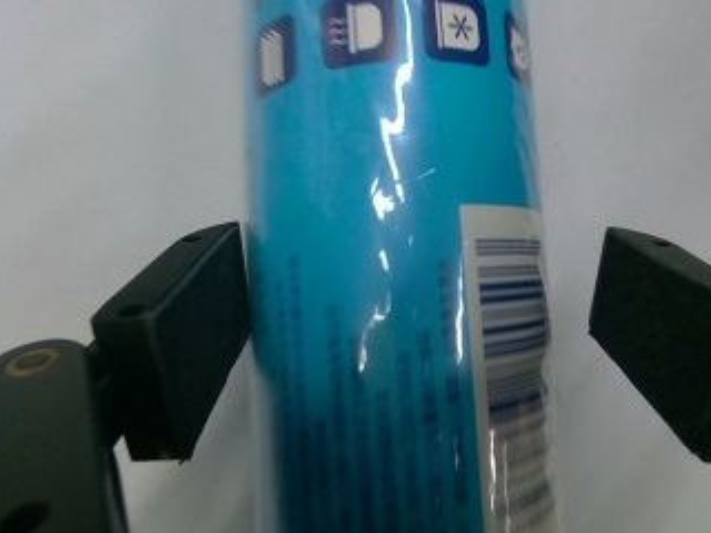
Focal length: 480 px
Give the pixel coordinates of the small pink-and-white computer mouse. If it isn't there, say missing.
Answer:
missing
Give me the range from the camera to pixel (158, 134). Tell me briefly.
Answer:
Pixel (158, 134) is at a depth of 13.0 cm.
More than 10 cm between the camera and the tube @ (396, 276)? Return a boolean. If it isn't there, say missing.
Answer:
False
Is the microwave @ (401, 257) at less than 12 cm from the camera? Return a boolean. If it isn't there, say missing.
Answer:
missing
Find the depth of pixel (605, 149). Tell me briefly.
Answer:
Pixel (605, 149) is at a depth of 13.1 cm.
